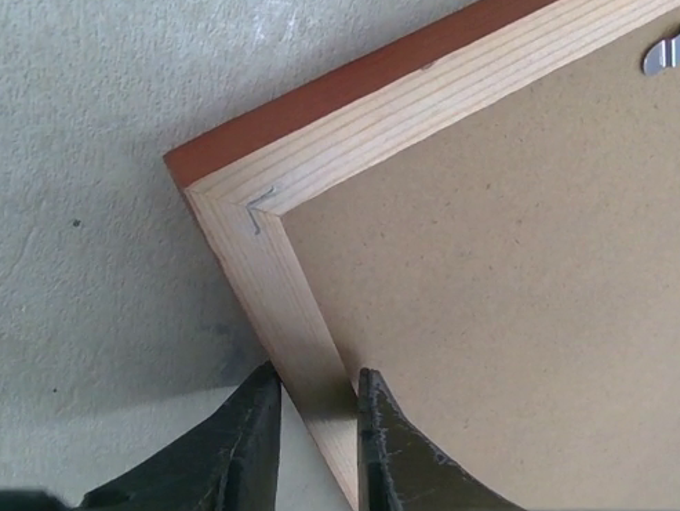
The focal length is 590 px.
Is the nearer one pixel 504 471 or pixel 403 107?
pixel 403 107

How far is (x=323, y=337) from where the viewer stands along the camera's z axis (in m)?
0.137

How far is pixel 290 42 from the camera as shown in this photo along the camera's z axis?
0.380 feet

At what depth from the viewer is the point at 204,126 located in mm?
116

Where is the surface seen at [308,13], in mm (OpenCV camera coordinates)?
(-6, -46, 115)

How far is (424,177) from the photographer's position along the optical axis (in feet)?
0.438

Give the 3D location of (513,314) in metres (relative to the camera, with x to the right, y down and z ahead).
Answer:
(0.050, 0.017, 0.169)

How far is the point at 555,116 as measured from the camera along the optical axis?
14.2cm

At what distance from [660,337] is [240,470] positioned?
18.2 centimetres

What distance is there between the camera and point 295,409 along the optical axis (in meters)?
0.144

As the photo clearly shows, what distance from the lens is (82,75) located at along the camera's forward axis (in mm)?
103

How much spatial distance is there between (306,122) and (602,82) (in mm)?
78

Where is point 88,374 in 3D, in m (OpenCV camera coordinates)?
(-0.055, 0.026, 0.130)

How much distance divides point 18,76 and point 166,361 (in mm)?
67

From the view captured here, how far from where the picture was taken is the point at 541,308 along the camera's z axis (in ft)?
0.570

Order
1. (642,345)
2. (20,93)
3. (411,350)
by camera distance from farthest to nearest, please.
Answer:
1. (642,345)
2. (411,350)
3. (20,93)

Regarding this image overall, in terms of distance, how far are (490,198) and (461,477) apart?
8.0 centimetres

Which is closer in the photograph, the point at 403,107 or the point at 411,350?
the point at 403,107

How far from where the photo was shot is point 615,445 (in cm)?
23.8

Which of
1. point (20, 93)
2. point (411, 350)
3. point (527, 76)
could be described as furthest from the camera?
point (411, 350)

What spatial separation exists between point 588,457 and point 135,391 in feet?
0.598

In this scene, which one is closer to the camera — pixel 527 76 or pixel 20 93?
pixel 20 93

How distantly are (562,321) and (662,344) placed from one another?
6.2 centimetres
